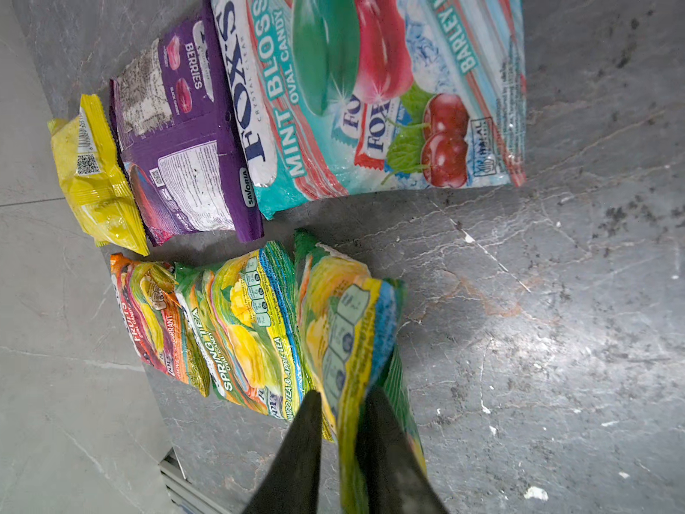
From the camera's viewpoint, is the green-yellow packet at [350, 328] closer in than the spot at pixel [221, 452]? Yes.
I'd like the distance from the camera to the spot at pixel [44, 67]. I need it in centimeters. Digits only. 33.0
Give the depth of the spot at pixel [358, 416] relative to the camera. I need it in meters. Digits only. 0.084
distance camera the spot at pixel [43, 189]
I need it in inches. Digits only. 16.0
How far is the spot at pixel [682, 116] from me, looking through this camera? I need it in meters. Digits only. 0.096
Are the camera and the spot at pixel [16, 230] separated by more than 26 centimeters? Yes.
